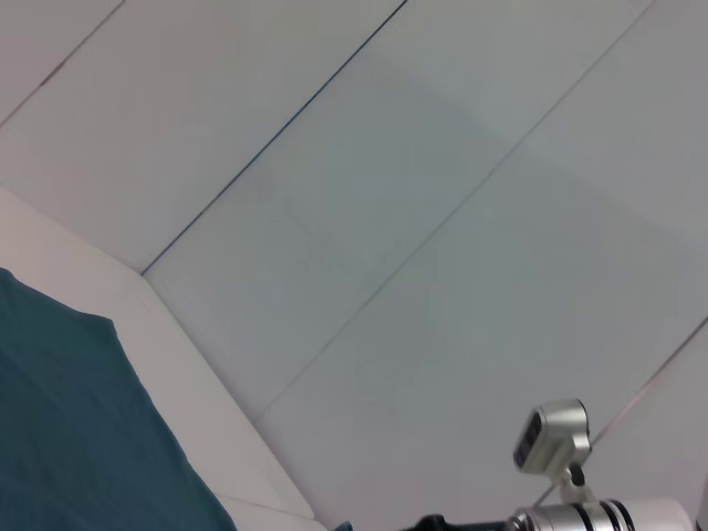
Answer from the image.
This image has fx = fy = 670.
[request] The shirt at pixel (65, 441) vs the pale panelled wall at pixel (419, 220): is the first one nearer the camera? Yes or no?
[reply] Yes
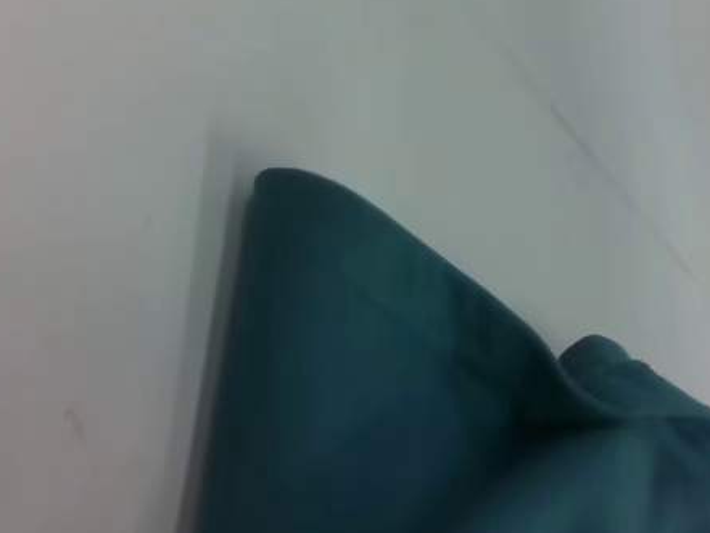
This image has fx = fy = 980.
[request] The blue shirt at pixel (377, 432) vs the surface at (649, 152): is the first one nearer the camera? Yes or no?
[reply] Yes
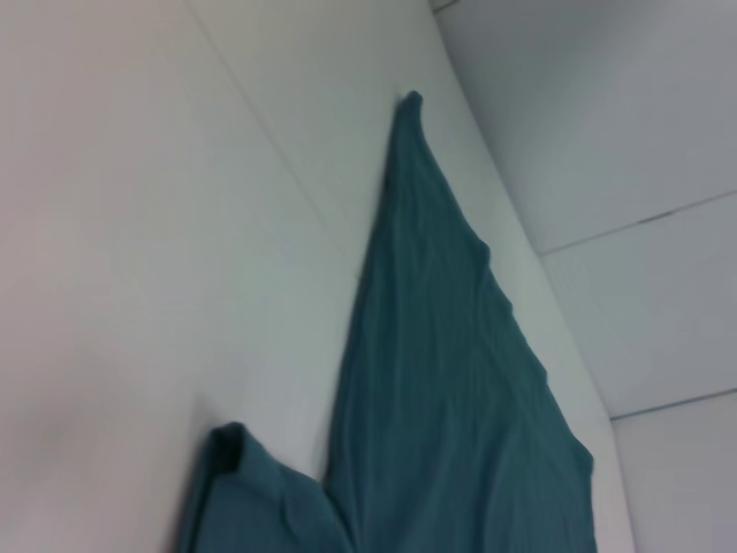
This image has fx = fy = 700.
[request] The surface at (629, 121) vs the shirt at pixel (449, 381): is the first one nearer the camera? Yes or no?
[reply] No
